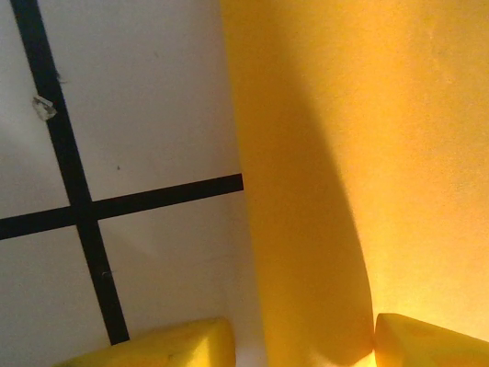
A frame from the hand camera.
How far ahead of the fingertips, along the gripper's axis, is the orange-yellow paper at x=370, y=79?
~2.5 cm

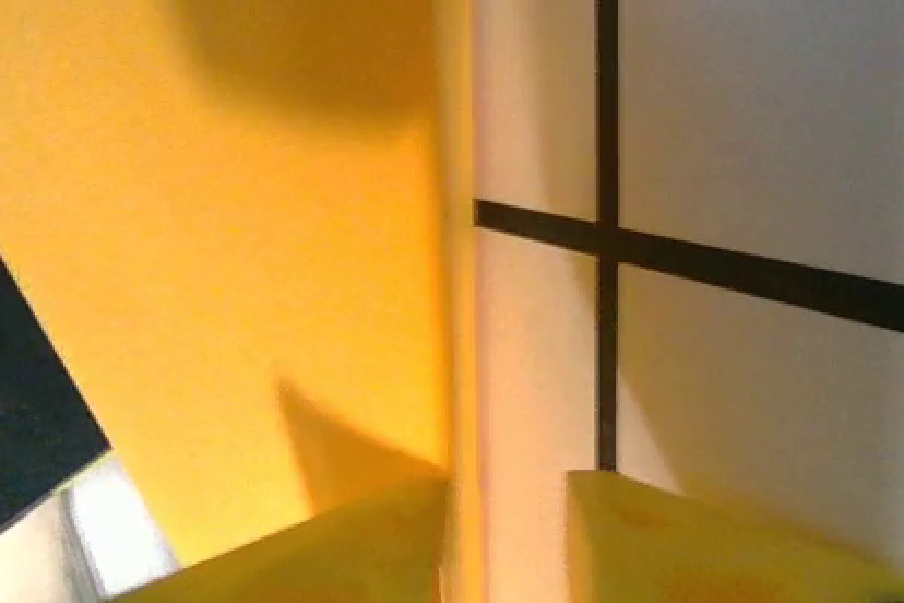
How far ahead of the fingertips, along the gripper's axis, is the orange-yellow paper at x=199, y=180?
~3.8 cm

